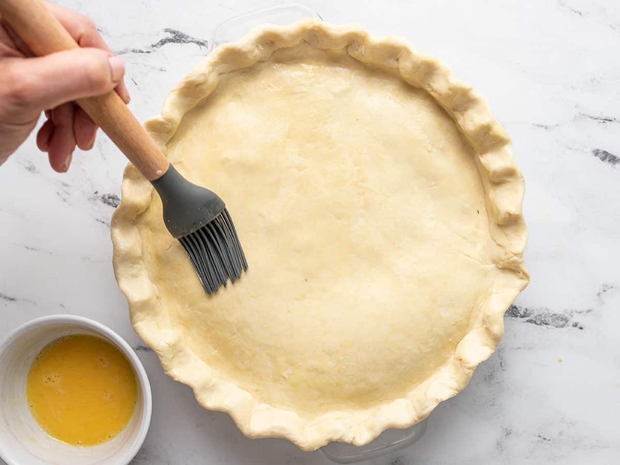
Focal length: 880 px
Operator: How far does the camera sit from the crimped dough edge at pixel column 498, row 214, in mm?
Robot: ~521 mm
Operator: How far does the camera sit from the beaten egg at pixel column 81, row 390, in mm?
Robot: ~547 mm
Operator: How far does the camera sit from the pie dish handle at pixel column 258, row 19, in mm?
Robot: ~573 mm
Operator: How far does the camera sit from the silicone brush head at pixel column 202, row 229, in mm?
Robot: ~507 mm
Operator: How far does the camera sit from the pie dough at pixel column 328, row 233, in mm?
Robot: ~523 mm
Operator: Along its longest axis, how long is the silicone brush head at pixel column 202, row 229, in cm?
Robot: ~7.5 cm
